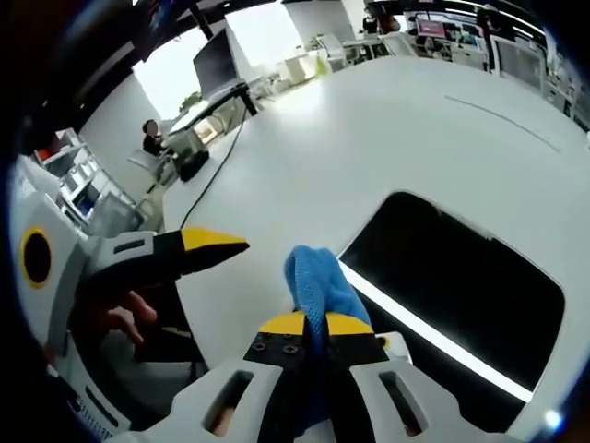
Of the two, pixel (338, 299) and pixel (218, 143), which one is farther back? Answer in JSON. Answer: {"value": "pixel (218, 143)"}
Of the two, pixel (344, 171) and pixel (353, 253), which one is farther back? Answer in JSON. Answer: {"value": "pixel (344, 171)"}
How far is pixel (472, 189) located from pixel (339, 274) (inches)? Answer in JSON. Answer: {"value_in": 7}
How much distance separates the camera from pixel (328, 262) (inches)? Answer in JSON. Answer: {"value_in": 5}
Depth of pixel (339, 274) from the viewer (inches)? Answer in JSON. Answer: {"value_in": 5}
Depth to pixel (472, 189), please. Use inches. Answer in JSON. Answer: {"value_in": 6}
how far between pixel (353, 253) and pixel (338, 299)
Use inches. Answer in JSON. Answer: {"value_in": 2}
